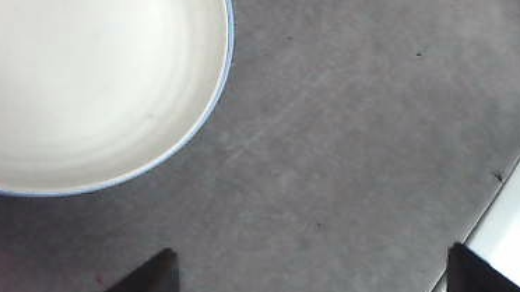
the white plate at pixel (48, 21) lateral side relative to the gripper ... left
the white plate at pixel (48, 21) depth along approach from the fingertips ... 209 millimeters
